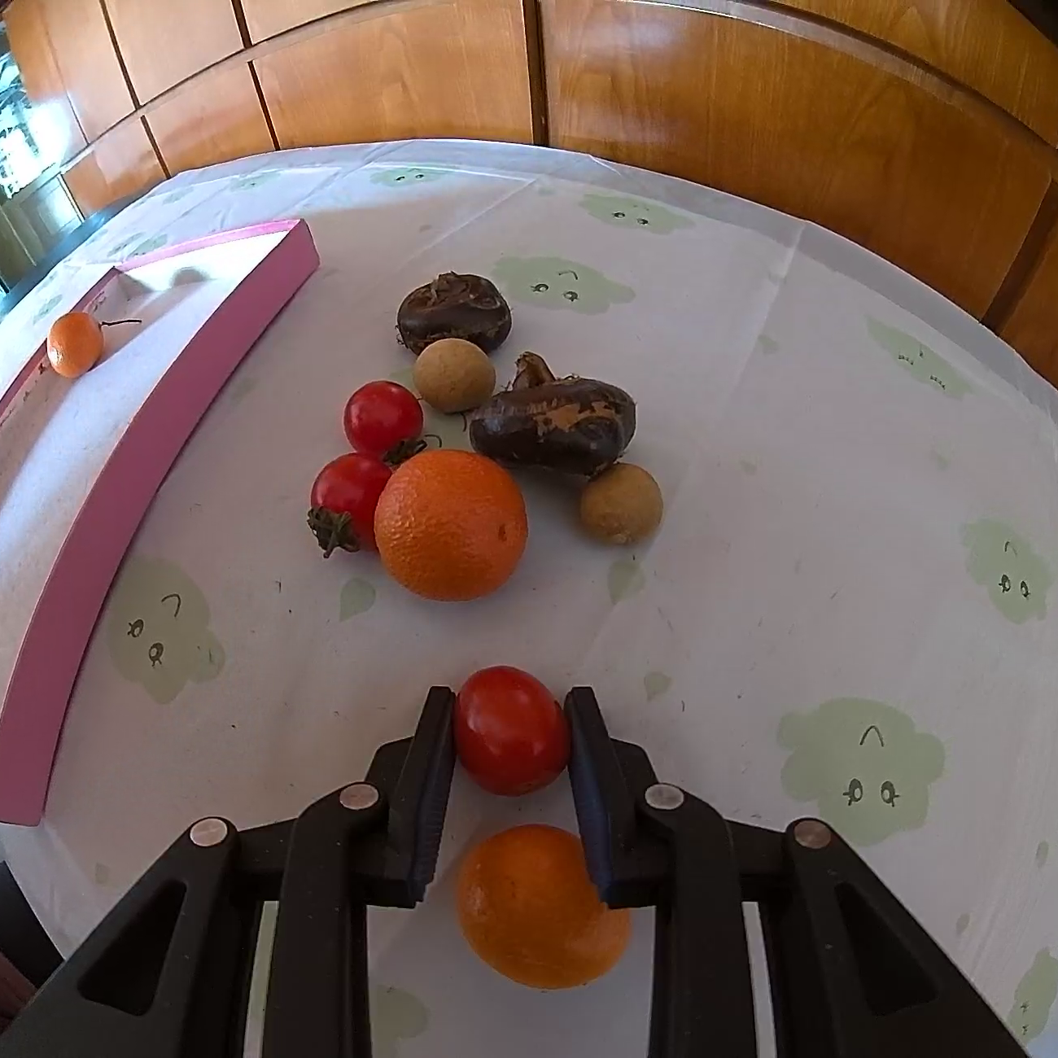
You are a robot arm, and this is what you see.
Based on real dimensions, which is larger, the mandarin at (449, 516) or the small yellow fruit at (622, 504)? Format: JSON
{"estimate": "mandarin"}

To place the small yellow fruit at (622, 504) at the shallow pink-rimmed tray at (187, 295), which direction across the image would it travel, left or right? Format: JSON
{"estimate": "left"}

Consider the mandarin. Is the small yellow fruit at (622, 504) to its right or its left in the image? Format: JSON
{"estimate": "right"}

